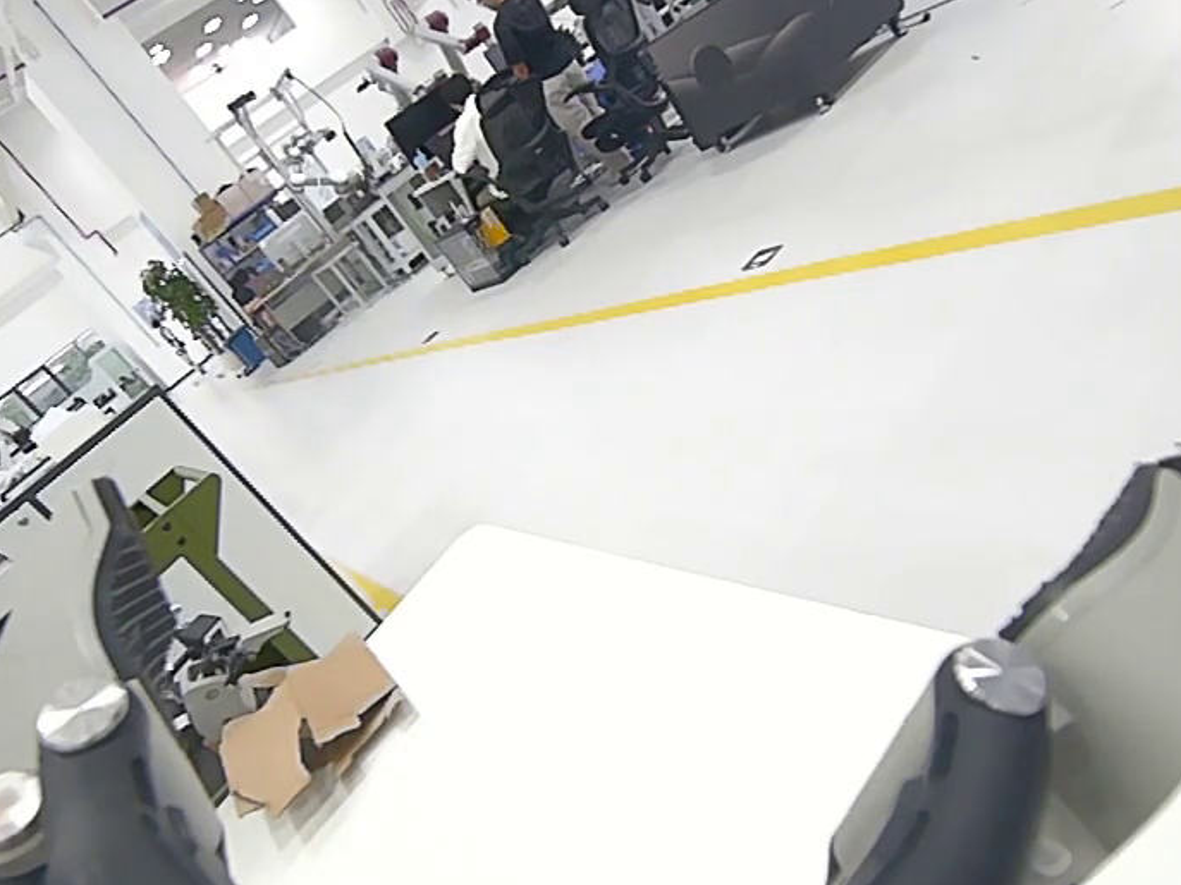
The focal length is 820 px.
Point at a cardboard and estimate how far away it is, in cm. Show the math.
Position in the image: (320, 712)
Endpoints: (225, 772), (383, 669)
Size in the image = sqrt((383 - 225)^2 + (772 - 669)^2) = 189 px
True size: about 14.9 cm
Distance from the camera = focal length * true size / size in the image = 820 * 14.9 / 189 = 64.6 cm
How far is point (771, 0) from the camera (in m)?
2.607
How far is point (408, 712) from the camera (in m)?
0.629
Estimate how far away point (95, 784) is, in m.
0.071
